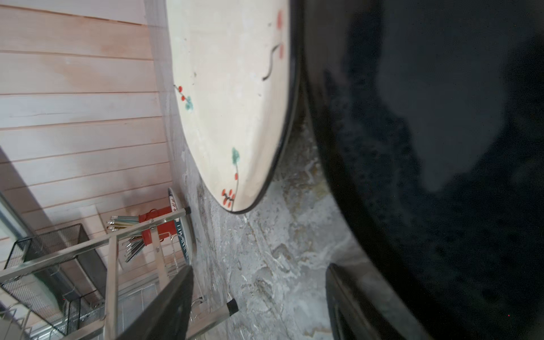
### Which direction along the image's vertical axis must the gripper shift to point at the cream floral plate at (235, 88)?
up

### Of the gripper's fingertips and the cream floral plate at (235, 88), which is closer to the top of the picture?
the cream floral plate at (235, 88)

